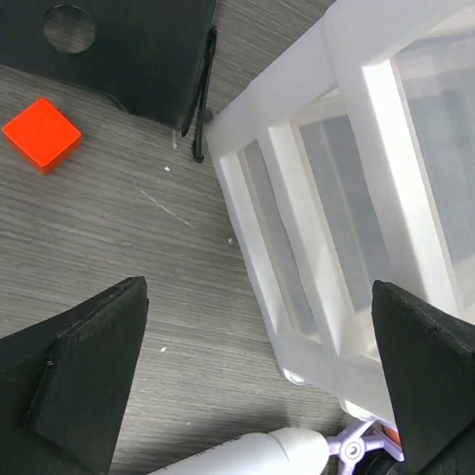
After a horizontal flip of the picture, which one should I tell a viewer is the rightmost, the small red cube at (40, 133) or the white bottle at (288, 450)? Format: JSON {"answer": "the small red cube"}
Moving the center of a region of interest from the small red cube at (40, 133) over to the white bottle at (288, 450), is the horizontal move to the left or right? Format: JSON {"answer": "right"}
